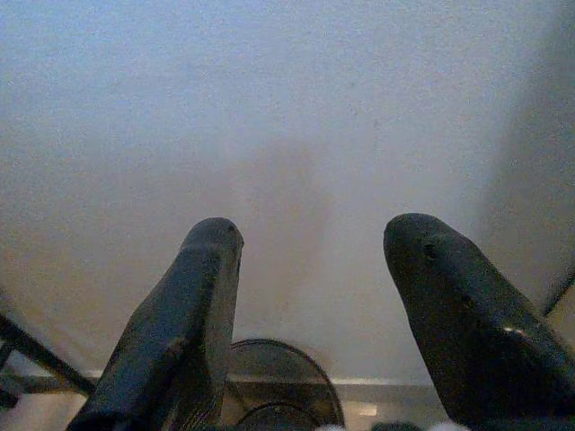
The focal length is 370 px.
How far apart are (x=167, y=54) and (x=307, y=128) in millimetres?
119

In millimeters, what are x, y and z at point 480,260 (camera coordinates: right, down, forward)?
(38, 10, 73)

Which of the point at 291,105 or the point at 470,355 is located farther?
the point at 291,105

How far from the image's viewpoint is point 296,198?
362mm

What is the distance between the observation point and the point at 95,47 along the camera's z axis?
0.863 feet

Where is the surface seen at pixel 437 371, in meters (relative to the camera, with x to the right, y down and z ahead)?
(0.032, 0.034, 0.078)

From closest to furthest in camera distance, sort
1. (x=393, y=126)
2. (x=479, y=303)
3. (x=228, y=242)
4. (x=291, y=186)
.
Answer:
(x=479, y=303) → (x=228, y=242) → (x=393, y=126) → (x=291, y=186)

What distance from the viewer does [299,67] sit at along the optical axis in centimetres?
26.4

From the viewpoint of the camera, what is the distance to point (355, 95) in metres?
0.278

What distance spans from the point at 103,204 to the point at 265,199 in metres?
0.179

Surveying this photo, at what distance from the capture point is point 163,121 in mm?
309

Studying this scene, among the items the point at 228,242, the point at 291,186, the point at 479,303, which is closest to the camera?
the point at 479,303

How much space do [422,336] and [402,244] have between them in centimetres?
2.2

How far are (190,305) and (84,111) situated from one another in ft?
1.004

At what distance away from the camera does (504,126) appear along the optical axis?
0.933ft

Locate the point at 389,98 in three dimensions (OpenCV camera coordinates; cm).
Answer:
(7.7, -8.5, 27.7)

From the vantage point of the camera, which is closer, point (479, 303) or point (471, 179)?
point (479, 303)

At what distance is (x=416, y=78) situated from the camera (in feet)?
0.866

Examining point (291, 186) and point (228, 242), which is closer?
point (228, 242)

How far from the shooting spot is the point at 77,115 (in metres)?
0.311

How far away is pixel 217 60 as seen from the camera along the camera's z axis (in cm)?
26.5

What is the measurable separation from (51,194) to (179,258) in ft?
1.277

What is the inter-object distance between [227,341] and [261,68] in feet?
0.757
